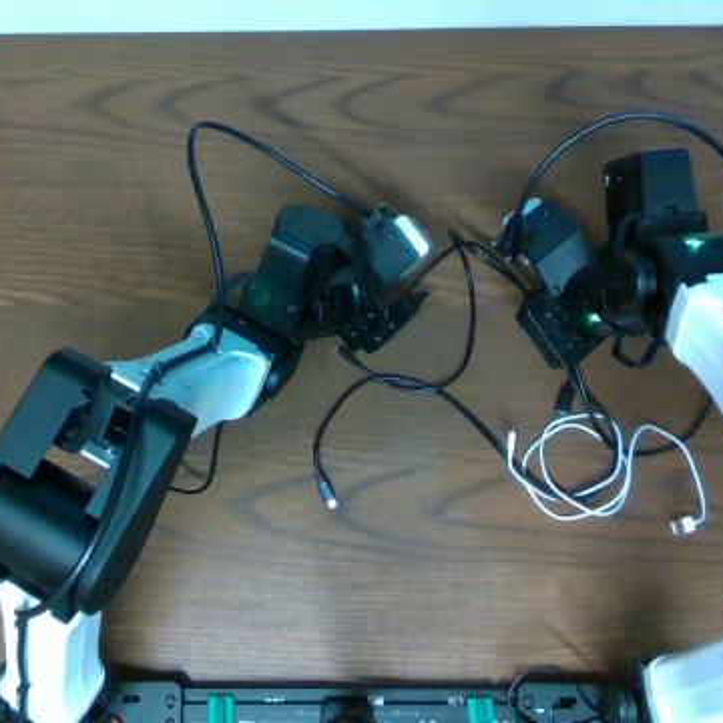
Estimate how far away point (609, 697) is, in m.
0.72
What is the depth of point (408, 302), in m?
0.83
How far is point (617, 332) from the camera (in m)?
0.72
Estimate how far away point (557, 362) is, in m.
0.76
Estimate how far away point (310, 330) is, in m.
0.78
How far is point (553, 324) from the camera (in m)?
0.76
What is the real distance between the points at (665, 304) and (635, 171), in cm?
12.7
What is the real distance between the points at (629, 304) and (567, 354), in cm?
14.4
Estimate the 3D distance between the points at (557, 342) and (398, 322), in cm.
14.6
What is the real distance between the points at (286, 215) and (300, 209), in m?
0.02
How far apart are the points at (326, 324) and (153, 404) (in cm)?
31.2
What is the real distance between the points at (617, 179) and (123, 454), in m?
0.43
